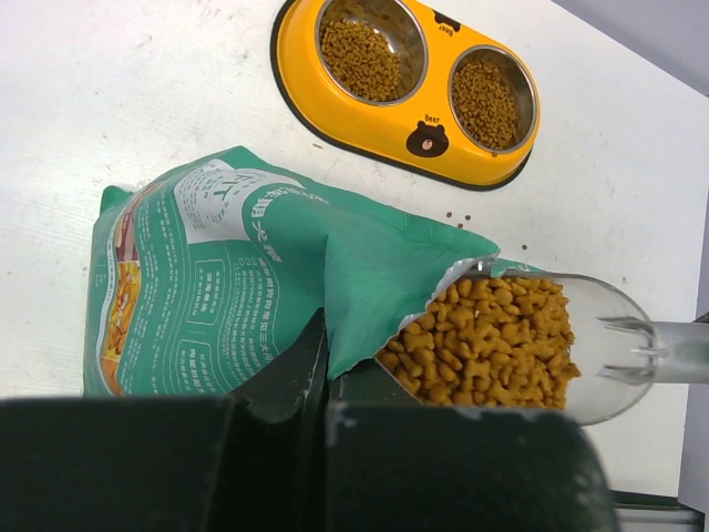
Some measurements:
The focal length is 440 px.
Tell me the distance from the viewpoint to the spot at pixel (297, 458). (Unit: inches) Round it.
2
Please report the distance between the lens and the spot at pixel (628, 37). (Unit: inches) Round it.
28
The spot at pixel (201, 470) nearer to the lens than the spot at pixel (246, 98)? Write 1 for yes and 0 for no.
1
how far away is the spot at pixel (507, 131) from the camera in this shot
(Unit: inches) Round it.
22
Q: distance between the spot at pixel (684, 336) and the spot at pixel (507, 131)? (Unit: inches) Round it.
17
Which is closer to where the photo was taken from, the spot at pixel (499, 194) or the spot at pixel (684, 336)?
spot at pixel (684, 336)
Please determine how far apart the spot at pixel (297, 458) and the spot at pixel (628, 37) are. (Unit: inches) Round it.
35
